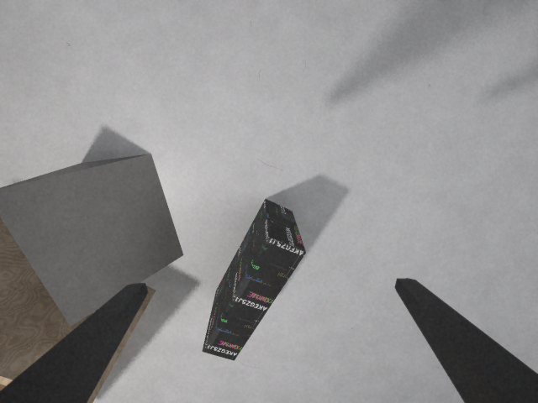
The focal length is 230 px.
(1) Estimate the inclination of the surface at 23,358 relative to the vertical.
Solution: roughly 0°
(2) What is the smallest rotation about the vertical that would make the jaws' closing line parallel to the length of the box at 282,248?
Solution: roughly 62°
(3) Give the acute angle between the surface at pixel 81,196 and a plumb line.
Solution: roughly 39°
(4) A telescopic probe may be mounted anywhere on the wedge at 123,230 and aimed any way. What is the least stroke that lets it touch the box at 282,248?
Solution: roughly 0.052 m
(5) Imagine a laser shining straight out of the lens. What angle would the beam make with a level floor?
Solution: roughly 68°
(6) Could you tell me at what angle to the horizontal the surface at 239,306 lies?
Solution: roughly 0°
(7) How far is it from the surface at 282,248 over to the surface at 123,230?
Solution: roughly 0.145 m
